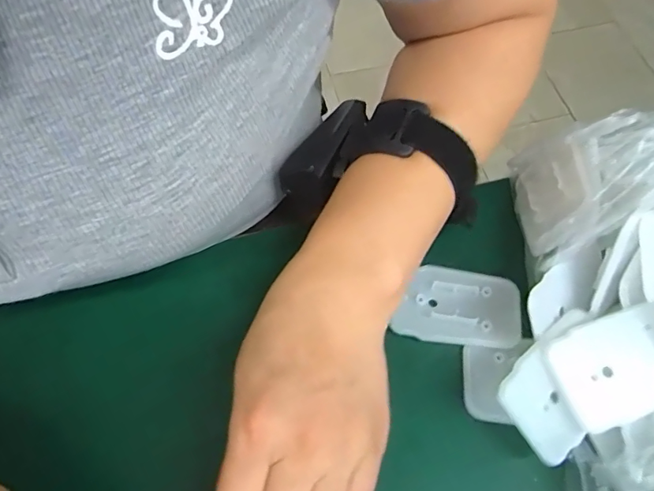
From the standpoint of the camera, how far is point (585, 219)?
0.230m

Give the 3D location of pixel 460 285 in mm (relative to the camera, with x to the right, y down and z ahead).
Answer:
(75, 22, 266)

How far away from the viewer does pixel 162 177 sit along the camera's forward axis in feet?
0.553

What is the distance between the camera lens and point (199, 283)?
282 millimetres

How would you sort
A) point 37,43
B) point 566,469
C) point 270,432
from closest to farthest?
point 37,43, point 270,432, point 566,469

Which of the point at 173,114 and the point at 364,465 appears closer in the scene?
the point at 173,114

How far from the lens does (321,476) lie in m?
0.186

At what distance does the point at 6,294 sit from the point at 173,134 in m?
0.087

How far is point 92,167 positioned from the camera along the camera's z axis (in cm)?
15.9

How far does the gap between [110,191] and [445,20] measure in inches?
7.35

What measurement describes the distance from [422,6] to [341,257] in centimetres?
14.4

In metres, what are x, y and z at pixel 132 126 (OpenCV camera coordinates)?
(-0.063, -0.038, 0.157)

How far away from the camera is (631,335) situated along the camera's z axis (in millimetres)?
217

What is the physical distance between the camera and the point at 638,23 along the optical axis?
137.3cm

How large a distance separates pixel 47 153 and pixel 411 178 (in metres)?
0.149

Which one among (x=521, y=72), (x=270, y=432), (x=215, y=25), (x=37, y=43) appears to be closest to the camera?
(x=37, y=43)

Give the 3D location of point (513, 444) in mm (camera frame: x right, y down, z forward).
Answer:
(91, 96, 230)

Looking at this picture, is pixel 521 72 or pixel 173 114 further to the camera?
pixel 521 72

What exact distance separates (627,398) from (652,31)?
61.01 inches

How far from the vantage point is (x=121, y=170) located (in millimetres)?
163

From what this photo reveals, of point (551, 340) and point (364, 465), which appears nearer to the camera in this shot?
point (364, 465)

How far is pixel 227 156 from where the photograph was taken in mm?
183
